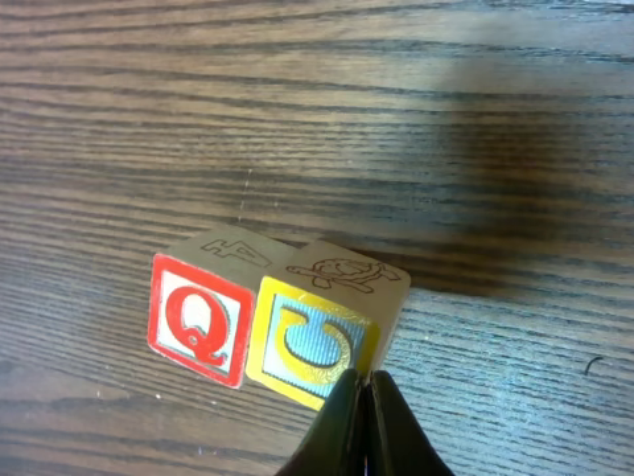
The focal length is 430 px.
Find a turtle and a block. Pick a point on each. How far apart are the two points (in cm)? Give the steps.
Turtle: pixel (345, 271), depth ≈ 11.0 cm
Block: pixel (210, 269), depth ≈ 10.5 cm
Offset across the image ≈ 3.3 cm
Depth offset = 11.0 - 10.5 = 0.5 cm
Straight-line distance = √(offset across the image² + depth offset²) = √(3.3² + 0.5²) = 3.3 cm
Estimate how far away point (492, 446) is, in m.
0.125
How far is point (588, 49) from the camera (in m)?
0.092
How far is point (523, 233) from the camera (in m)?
0.106
